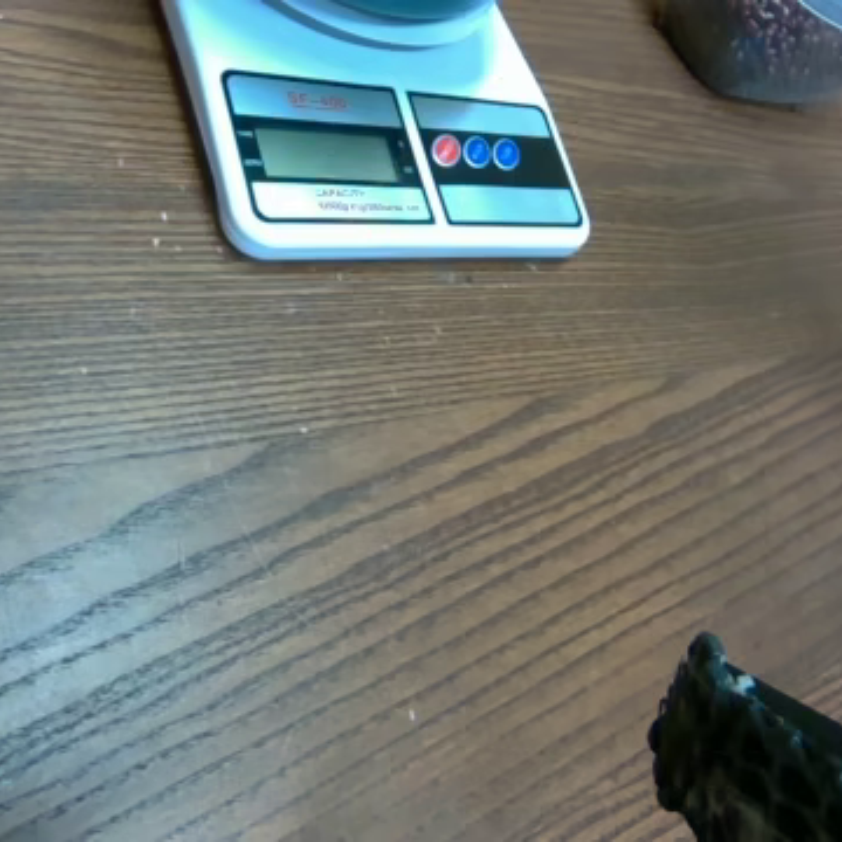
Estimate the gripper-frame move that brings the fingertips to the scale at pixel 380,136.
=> Right 0.9 inches, up 1.8 inches, forward 8.3 inches.
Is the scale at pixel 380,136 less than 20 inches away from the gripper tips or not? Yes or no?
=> Yes.
